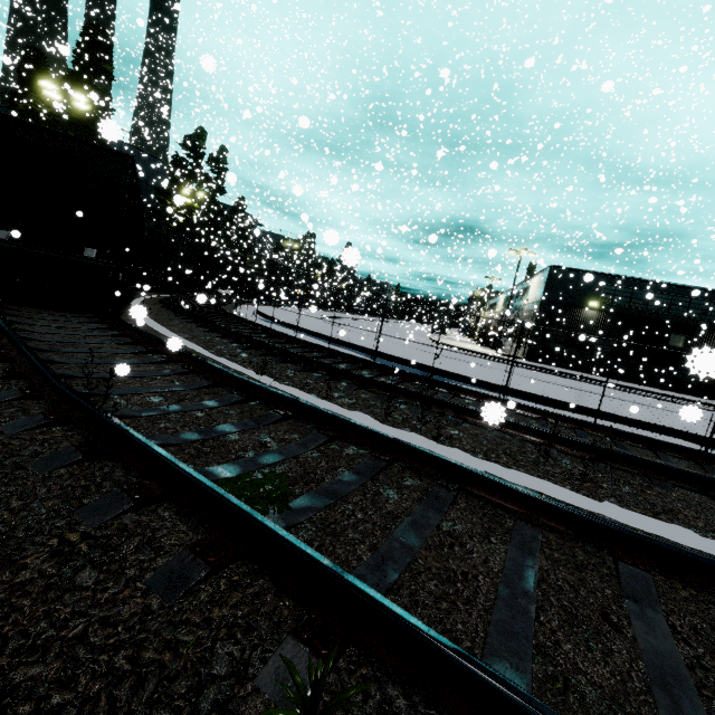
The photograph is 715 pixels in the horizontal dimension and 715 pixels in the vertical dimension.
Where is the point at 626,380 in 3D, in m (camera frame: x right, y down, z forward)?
(21.23, 1.81, 28.25)

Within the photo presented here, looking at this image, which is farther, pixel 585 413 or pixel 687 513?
pixel 585 413

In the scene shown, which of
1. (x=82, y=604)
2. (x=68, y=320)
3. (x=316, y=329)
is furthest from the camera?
(x=316, y=329)

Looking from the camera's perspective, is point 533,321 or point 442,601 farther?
point 533,321

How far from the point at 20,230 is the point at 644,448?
15.2 metres

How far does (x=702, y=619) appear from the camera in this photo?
2361 millimetres

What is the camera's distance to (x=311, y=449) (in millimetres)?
3801

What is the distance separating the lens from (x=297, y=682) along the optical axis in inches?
54.5

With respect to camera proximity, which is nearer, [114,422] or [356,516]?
[356,516]

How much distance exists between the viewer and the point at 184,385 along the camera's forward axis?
5082 mm

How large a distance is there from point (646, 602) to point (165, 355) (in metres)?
6.75

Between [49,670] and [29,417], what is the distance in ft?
8.39

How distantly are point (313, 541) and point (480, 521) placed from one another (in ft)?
4.96

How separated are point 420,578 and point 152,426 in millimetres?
2919

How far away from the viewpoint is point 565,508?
3061mm

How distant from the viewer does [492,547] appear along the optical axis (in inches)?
106

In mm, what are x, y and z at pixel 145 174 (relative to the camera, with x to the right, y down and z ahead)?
(-22781, -19655, 38469)

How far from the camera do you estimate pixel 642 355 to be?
91.4 feet

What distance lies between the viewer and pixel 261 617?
1.73m

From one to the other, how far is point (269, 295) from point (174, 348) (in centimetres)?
3641

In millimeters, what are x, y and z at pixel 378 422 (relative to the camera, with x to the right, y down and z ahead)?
(322, 1019, 5574)

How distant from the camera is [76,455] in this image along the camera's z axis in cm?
271

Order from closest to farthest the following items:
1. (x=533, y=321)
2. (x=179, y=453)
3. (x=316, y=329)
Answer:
(x=179, y=453) < (x=316, y=329) < (x=533, y=321)
